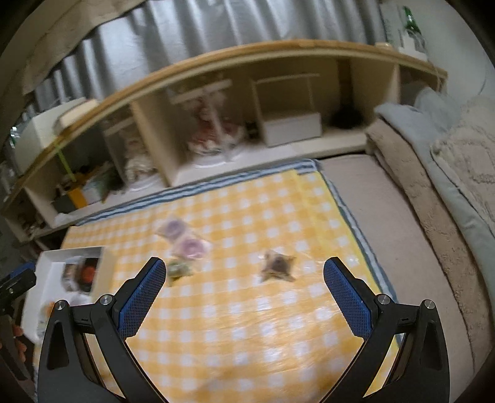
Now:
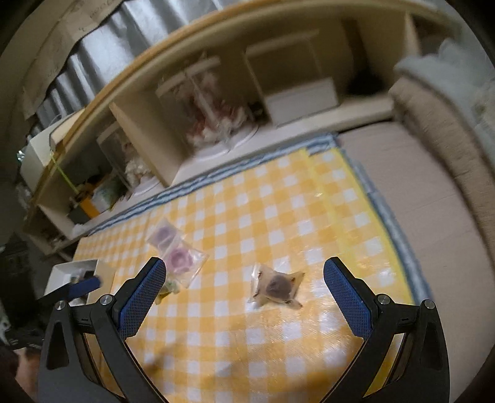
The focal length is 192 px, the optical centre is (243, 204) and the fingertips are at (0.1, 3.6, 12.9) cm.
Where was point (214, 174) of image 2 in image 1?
[217, 180]
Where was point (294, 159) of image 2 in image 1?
[286, 177]
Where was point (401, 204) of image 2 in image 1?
[363, 216]
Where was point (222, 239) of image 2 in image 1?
[229, 232]
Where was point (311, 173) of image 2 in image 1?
[299, 188]
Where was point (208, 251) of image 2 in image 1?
[217, 242]
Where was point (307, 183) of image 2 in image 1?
[295, 195]
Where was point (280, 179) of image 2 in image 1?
[275, 190]
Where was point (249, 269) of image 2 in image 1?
[254, 255]
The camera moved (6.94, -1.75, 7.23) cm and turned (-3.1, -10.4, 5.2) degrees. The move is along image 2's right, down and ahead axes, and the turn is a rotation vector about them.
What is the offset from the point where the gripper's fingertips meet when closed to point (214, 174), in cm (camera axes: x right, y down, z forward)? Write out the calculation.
Same point in image 1: (217, 180)
Lens distortion: small
Corrected for the turn = (217, 180) rotated by (3.1, 10.4, -5.2) degrees = (249, 171)
Parallax in x = 249 - 214 = 35 px
Pixels from centre = 249 - 243 = 6 px
Depth = (focal length * move right - pixels from centre * move ahead) / parallax = (192 * 6.94 - 6 * 7.23) / 35 = (1332.48 - 43.38) / 35 = 1289.1 / 35 = 36.8 cm
Right of the camera = (x - centre x) * depth / focal length = (214 - 243) * 36.8 / 192 = -5.6 cm
Down from the camera = (y - centre y) * depth / focal length = (174 - 204) * 36.8 / 192 = -5.8 cm
From the fingertips = (right, down, depth) - fingertips = (-5.6, -5.8, 36.8) - (0.1, 3.6, 12.9) = (-5.7, -9.4, 23.9) cm
Between the fingers? no
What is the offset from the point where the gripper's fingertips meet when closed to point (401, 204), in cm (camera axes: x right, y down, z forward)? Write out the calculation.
Same point in image 1: (363, 216)
Lens distortion: too large to triangulate
Depth by eye ≈ 19.1 cm
Right of the camera ≈ 21.1 cm
Down from the camera ≈ 0.0 cm
From the fingertips = (right, down, depth) - fingertips = (21.1, 0.0, 19.1) - (0.1, 3.6, 12.9) = (21.0, -3.6, 6.2) cm
Between the fingers? no
